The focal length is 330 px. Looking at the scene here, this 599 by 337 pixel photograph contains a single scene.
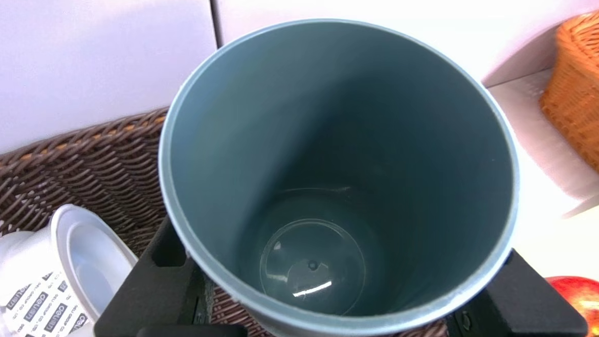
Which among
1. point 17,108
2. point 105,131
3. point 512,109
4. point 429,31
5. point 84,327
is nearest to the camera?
point 84,327

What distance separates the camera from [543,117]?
0.387 metres

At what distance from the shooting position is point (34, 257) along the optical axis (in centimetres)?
15.8

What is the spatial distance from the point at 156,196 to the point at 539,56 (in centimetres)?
44.3

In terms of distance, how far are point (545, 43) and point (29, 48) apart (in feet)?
1.513

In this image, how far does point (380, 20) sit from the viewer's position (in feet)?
0.790

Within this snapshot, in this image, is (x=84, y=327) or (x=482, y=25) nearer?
(x=84, y=327)

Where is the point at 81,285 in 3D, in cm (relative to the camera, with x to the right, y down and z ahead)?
(-11.0, 5.9, 16.0)

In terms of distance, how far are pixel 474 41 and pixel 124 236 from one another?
0.360m

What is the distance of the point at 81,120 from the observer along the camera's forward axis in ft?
0.662

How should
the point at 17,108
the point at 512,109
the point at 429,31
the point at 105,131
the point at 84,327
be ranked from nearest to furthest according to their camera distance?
the point at 84,327, the point at 17,108, the point at 105,131, the point at 429,31, the point at 512,109

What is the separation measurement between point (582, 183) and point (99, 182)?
44.8 centimetres

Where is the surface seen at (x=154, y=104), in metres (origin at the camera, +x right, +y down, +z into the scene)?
(-0.096, -0.042, 0.215)

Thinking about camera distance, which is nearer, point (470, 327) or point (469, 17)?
point (470, 327)

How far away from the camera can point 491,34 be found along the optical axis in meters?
0.316

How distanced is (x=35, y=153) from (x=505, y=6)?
374 mm

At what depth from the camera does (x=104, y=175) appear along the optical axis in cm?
22.4

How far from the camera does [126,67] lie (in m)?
0.185

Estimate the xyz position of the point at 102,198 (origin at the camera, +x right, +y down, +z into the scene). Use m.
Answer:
(-0.145, 0.022, 0.237)

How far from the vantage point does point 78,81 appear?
0.179 metres

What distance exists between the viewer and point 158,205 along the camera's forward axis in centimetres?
26.9

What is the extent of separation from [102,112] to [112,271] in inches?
4.15
